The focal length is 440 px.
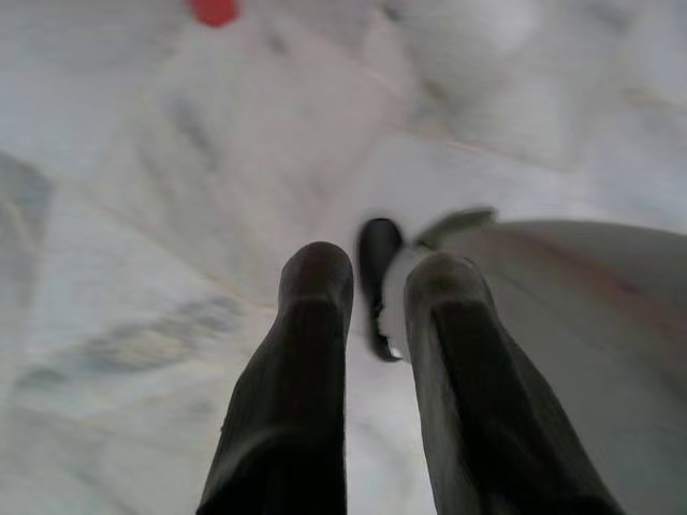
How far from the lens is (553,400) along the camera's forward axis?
66mm

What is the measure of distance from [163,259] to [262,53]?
0.328 meters

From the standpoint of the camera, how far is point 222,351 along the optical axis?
64.6 cm

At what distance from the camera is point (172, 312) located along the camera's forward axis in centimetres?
64.8

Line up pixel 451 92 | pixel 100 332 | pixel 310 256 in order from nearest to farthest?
1. pixel 310 256
2. pixel 451 92
3. pixel 100 332

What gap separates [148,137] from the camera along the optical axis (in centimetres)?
63.3

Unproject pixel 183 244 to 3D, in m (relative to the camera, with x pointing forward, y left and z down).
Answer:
(0.639, 0.241, -0.020)

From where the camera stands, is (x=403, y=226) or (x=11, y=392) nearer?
(x=403, y=226)

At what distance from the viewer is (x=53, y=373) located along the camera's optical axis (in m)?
0.674

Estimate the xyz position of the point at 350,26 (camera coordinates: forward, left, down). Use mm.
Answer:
(597, -4, -318)

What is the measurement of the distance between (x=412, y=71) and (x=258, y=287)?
37.2 cm

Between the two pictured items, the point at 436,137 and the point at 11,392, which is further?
the point at 11,392

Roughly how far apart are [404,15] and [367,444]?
611mm

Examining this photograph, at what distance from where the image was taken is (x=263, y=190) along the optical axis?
62.5cm

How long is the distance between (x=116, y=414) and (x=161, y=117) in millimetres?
456

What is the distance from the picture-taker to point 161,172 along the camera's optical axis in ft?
2.082

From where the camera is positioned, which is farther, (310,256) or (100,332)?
(100,332)

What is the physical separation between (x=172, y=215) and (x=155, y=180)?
56 millimetres

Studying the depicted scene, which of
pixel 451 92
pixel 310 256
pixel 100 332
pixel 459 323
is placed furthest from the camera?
pixel 100 332

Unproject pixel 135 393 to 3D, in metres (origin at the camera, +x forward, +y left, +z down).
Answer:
(0.663, 0.323, 0.207)

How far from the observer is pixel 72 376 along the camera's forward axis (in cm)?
67.0

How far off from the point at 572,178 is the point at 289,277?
2.005 feet

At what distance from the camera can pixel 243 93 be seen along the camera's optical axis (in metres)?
0.616
